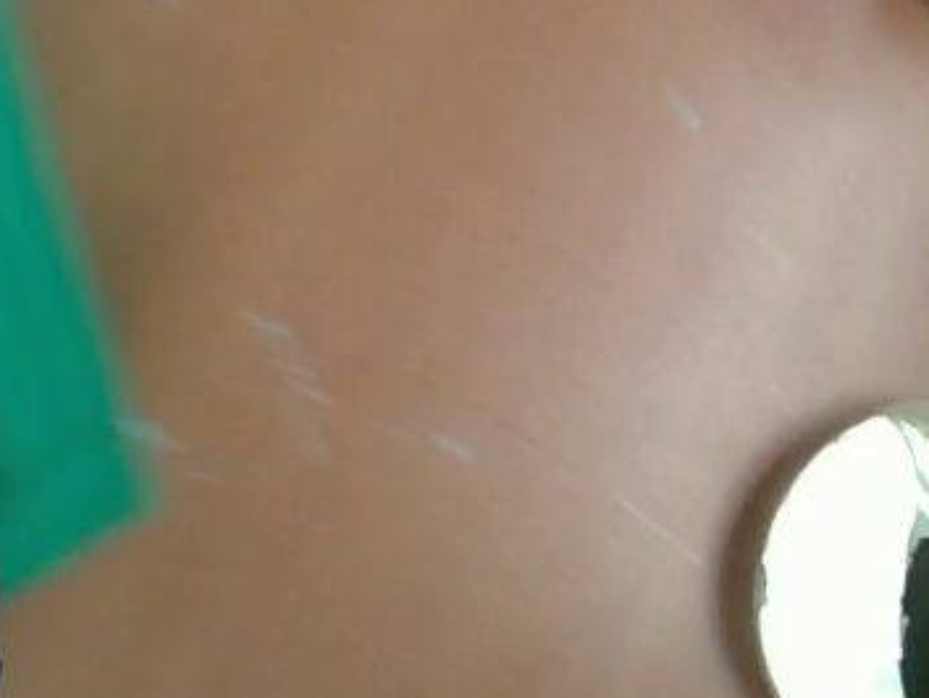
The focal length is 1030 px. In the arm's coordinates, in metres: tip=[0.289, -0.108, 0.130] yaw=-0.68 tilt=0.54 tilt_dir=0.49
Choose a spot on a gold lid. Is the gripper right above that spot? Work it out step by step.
Gold lid: at (919, 471)
Spot straight below the gripper: (322, 431)
Gap right in the picture ~ 0.142 m
Gap up in the picture ~ -0.014 m
Picture right, in the arm's axes = (cos(yaw), sin(yaw)) = (cos(-0.68), sin(-0.68)) = (0.778, -0.629)
Picture up, in the arm's axes = (-sin(yaw), cos(yaw)) = (0.629, 0.778)
Move = gap right * picture right + gap up * picture up = 0.142 * (0.778, -0.629) + (-0.014) * (0.629, 0.778) = (0.102, -0.100) m
Target = tip + move = (0.289, -0.108) + (0.102, -0.100) = (0.391, -0.208) m
Distance to move = sqrt(0.102**2 + (-0.100)**2) = 0.143 m
Lined up (within 0.02 m)? 0.143 >= 0.02, so no
